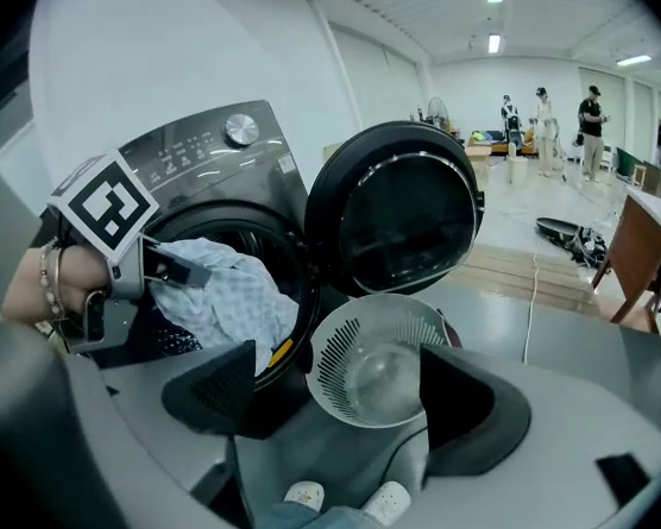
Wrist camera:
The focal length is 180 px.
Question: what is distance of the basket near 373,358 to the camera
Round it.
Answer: I'd estimate 24 in.

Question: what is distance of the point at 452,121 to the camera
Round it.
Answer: I'd estimate 130 in.

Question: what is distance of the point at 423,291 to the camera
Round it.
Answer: I'd estimate 31 in.

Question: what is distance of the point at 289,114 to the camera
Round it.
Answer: I'd estimate 43 in.

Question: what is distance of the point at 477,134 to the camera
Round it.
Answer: I'd estimate 124 in.

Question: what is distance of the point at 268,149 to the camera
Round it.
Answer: I'd estimate 13 in.

